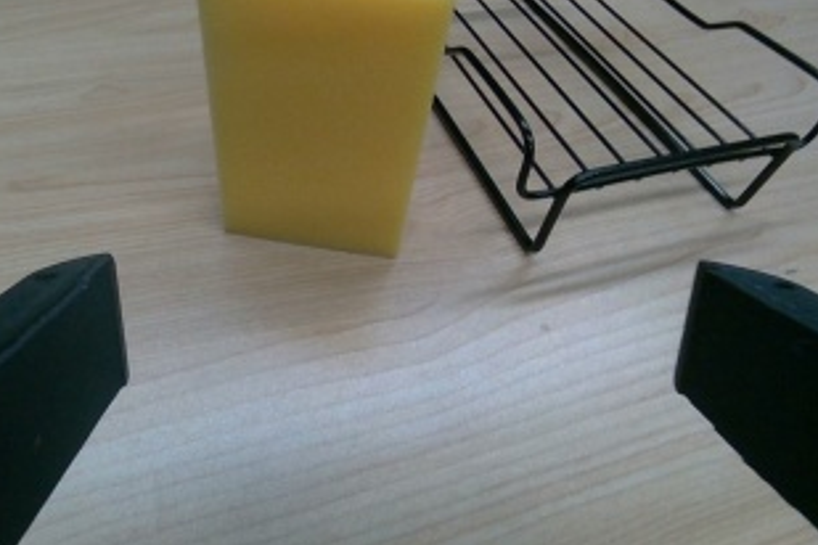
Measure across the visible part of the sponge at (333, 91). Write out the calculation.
Real span ≈ 6.7 cm
Edge pixels: (210, 91), (432, 91)
Span in the image = 432 - 210 = 222 px
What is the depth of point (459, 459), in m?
0.179
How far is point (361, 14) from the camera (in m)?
0.151
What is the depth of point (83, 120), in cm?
26.2
